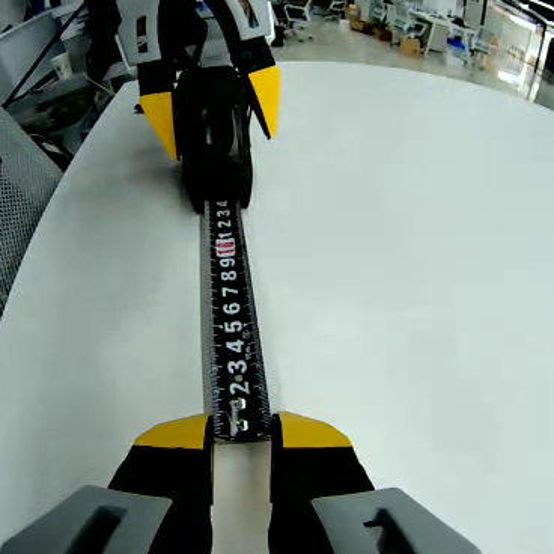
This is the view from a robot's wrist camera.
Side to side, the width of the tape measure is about 0.9 in.
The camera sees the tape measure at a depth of 5.1 in.
